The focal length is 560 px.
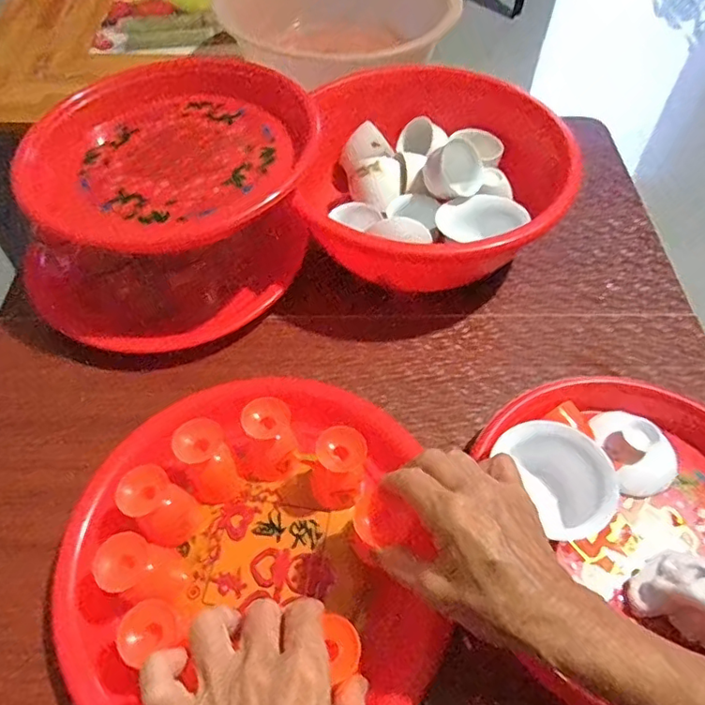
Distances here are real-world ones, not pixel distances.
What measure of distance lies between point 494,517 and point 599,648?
73 mm

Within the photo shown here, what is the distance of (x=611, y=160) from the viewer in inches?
25.29

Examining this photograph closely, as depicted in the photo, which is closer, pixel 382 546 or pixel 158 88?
pixel 382 546

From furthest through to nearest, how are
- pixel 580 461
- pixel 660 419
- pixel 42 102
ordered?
pixel 42 102
pixel 660 419
pixel 580 461

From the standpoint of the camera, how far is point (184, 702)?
0.255 meters

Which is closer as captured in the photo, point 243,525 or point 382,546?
point 382,546

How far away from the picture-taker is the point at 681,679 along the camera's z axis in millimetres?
258

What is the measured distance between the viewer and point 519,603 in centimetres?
26.9

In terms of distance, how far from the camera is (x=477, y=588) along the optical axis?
276 millimetres

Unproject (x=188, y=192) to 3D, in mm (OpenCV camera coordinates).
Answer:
(-139, -135, 474)

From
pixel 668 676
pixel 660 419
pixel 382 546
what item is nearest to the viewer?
pixel 668 676

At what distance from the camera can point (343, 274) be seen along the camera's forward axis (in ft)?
1.758

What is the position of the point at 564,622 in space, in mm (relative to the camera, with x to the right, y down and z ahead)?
(101, 128, 265)

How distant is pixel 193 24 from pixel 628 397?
0.884 metres

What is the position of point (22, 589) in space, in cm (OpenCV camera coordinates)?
(-22.4, 16.1, 38.0)

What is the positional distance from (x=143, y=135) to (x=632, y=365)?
49.2cm

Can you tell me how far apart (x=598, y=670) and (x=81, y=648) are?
0.297m

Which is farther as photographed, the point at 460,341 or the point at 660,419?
the point at 460,341

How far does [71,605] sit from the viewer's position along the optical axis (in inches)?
14.01

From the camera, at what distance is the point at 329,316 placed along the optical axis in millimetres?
519

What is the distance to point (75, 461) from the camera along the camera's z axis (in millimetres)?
433

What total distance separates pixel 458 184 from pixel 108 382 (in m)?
0.376

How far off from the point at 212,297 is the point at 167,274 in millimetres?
44
